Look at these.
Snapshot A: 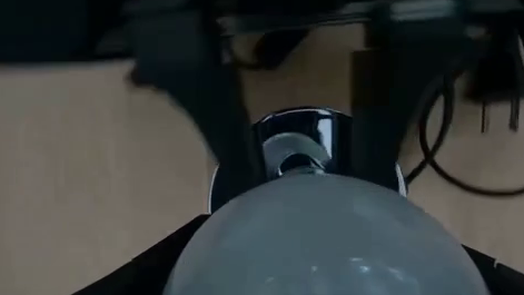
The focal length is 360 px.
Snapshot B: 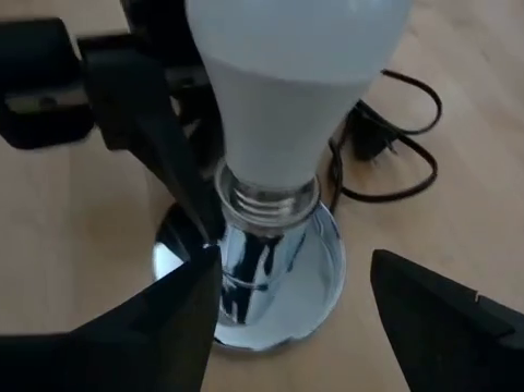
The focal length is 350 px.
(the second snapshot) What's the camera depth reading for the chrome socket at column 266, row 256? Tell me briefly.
14.9 cm or so.
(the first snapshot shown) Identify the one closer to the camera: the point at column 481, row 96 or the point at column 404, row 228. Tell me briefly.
That would be the point at column 404, row 228.
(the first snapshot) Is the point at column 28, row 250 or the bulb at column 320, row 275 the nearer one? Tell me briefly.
The bulb at column 320, row 275 is closest.
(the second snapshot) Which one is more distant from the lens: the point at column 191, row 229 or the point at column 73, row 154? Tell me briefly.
The point at column 73, row 154 is further away.
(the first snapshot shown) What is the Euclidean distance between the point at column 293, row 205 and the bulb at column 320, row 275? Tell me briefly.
Close to 1.3 cm.
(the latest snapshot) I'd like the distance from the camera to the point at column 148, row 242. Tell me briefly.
20.0 cm, roughly.
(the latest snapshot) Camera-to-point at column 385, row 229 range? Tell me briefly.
The point at column 385, row 229 sits about 22.6 cm away.
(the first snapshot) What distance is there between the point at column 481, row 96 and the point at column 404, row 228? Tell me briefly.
roughly 16.9 cm
